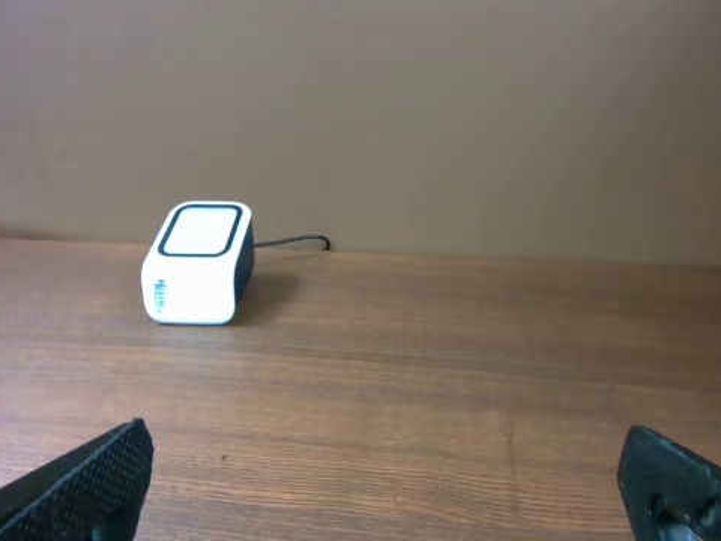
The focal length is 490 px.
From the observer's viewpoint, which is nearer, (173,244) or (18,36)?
(173,244)

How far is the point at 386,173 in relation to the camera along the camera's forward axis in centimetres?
59.5

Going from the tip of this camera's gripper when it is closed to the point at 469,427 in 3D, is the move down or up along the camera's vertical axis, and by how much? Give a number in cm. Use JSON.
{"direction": "down", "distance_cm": 8.0}

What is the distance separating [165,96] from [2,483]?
43.4 cm

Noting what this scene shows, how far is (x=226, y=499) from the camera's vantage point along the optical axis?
30.0 centimetres

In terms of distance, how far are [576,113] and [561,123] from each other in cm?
1.9

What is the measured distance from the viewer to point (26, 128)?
0.628 m

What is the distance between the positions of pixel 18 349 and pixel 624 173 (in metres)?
0.654

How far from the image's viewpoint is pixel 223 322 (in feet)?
1.575

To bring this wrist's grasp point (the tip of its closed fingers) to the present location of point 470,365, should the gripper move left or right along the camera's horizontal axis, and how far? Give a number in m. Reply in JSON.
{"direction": "right", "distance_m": 0.091}

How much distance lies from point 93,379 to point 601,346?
17.47 inches

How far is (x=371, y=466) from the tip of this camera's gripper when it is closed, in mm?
245

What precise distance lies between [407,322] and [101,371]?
0.275 m

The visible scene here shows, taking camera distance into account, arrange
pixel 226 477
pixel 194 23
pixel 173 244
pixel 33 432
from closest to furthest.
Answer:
pixel 226 477
pixel 33 432
pixel 173 244
pixel 194 23

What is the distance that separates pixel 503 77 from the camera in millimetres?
526

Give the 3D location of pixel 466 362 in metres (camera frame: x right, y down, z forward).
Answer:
(0.093, 0.080, 0.420)

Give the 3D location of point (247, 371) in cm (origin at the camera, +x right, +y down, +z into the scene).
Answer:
(-9.4, 8.5, 41.5)

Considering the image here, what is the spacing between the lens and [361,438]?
13.53 inches

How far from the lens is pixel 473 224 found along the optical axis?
0.610 meters

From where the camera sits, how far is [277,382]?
15.82 inches

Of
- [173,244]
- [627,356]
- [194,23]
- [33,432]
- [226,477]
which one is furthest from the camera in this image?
[194,23]

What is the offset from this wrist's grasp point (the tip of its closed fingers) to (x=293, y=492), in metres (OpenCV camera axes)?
(-0.046, 0.103, 0.209)

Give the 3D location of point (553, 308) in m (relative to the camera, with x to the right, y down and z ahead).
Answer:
(0.203, 0.040, 0.501)

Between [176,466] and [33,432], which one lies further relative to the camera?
[33,432]

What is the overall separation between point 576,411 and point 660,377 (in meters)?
0.095

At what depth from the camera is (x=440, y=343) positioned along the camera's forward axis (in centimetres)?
45.0

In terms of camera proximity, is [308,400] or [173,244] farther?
[173,244]
